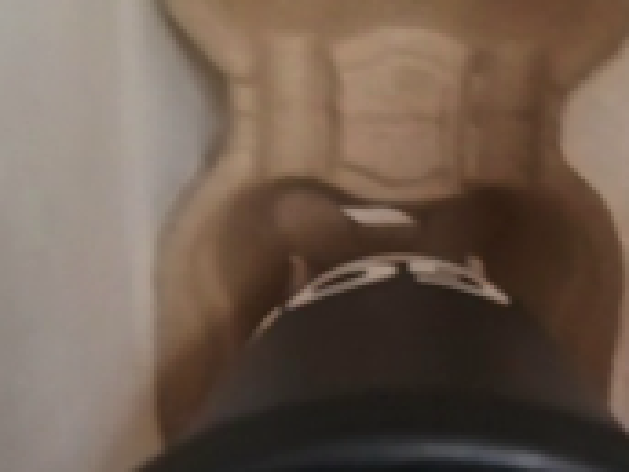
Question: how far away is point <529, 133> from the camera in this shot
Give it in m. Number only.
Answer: 0.224

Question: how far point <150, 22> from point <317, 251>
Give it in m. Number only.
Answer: 0.068

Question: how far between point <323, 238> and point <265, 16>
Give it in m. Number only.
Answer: 0.054

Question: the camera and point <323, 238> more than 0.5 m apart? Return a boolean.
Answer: False

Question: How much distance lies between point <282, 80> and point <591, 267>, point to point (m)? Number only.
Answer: 0.083

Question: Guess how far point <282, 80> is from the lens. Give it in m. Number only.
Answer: 0.225

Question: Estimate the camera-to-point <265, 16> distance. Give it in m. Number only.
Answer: 0.226

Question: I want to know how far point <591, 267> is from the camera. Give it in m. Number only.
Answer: 0.223

